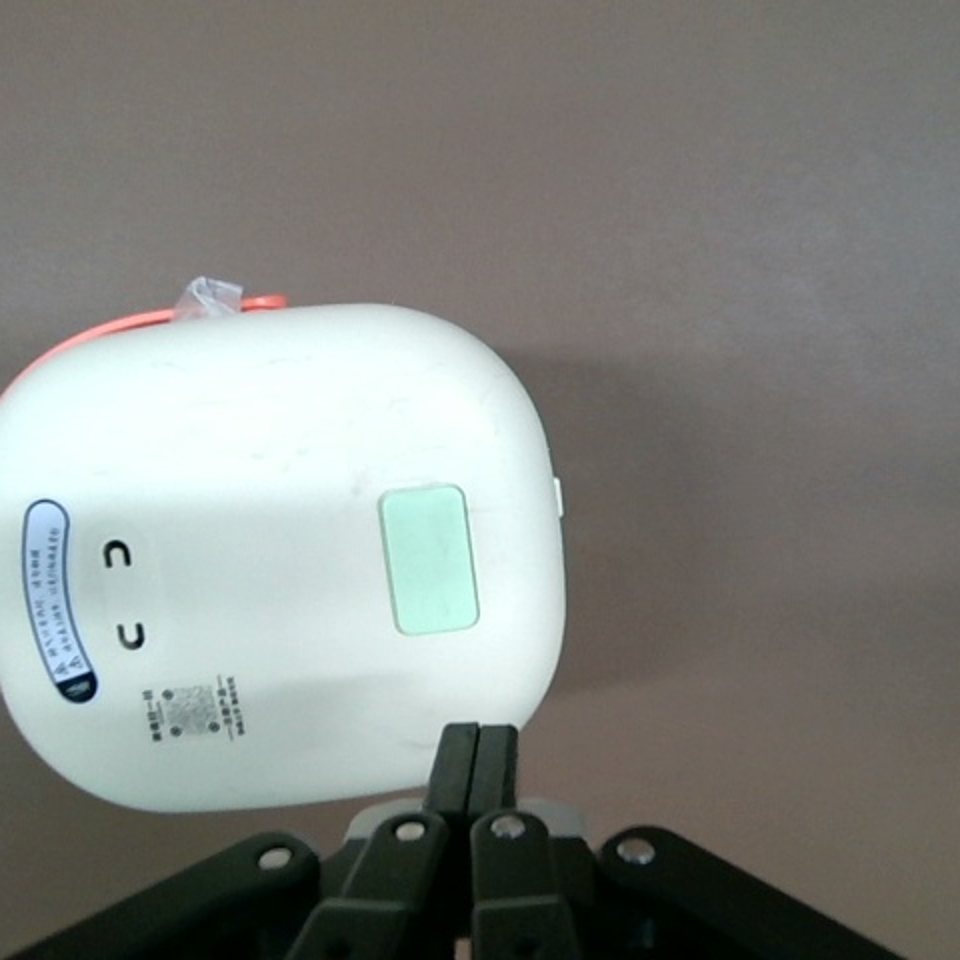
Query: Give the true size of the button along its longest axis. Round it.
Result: 5 cm
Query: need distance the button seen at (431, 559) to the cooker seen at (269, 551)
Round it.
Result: 5 cm
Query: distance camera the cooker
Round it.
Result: 23 cm
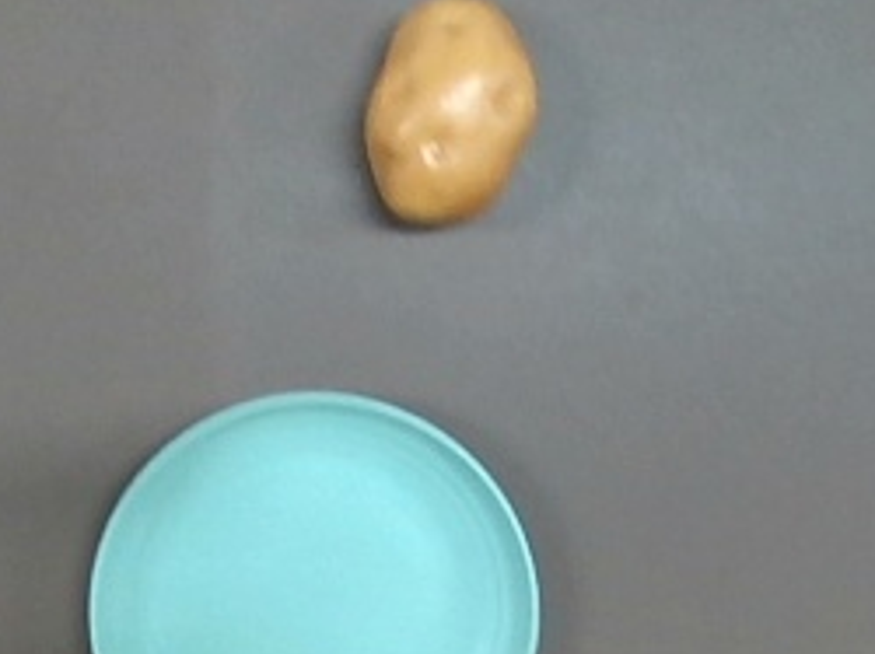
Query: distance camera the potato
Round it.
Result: 53 cm
